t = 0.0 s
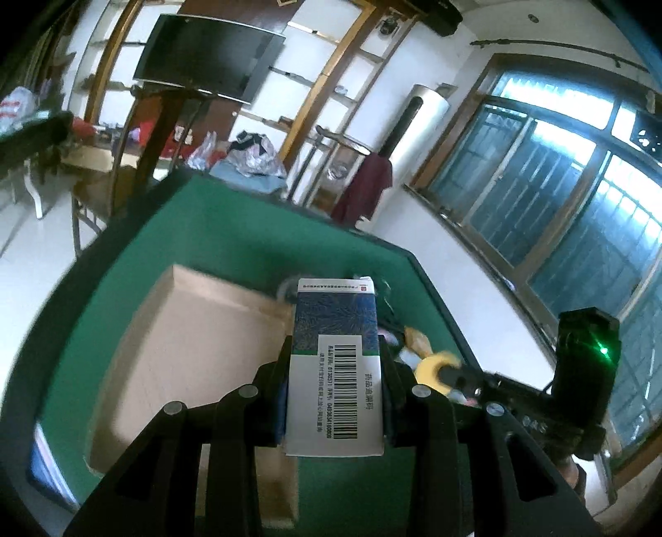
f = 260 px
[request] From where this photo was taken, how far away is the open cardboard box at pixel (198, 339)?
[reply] approx. 11.4 in
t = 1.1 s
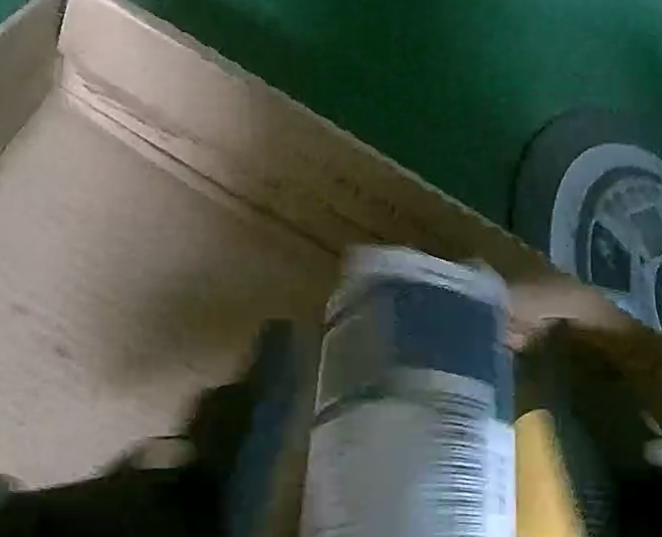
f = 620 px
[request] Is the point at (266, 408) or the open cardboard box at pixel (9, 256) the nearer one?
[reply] the point at (266, 408)
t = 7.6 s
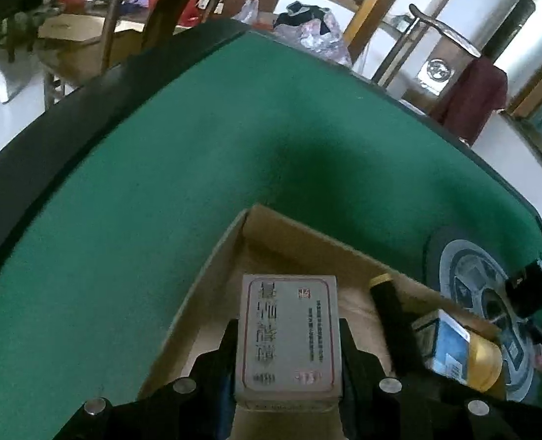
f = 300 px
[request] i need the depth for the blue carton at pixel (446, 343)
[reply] approx. 5.0 in
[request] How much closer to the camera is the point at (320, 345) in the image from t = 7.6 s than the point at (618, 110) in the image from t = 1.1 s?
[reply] 7.6 in
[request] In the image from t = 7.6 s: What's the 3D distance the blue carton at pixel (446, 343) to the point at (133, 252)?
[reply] approx. 6.5 in
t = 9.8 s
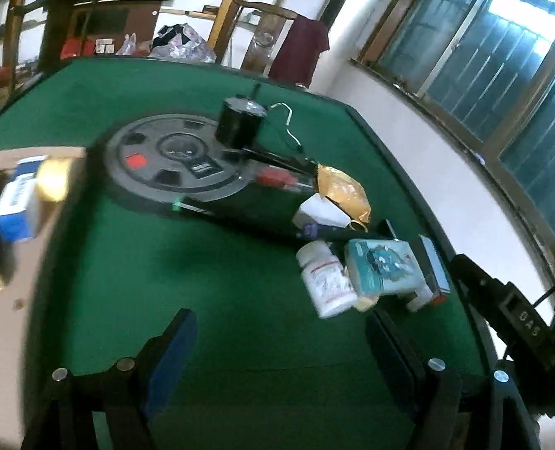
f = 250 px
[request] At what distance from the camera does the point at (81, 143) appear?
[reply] approx. 8.9 in
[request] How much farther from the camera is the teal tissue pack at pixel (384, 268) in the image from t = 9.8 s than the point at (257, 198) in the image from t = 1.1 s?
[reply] 2.2 in
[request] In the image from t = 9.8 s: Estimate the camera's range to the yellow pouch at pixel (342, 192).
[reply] approx. 11.1 in
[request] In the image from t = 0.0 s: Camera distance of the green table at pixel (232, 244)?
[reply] approx. 18.7 in
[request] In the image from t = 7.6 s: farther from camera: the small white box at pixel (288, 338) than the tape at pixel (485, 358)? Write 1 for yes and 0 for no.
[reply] 0
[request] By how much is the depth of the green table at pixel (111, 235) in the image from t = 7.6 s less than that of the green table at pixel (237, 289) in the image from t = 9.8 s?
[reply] 1.9 in
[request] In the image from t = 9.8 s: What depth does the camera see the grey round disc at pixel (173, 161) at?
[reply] approx. 10.1 in
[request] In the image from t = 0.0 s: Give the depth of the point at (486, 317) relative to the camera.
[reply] approx. 47.0 in
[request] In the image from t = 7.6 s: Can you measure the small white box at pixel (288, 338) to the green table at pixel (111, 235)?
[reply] approx. 4.2 in
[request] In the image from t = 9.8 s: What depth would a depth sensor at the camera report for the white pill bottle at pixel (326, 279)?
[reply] approx. 7.6 in
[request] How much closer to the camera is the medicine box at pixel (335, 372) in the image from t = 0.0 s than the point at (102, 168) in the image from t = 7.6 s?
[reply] 2.7 in
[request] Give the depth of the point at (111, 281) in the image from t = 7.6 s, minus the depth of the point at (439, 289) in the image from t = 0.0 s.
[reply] -55.4 in
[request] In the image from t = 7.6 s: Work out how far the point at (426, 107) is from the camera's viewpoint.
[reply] approx. 40.7 in
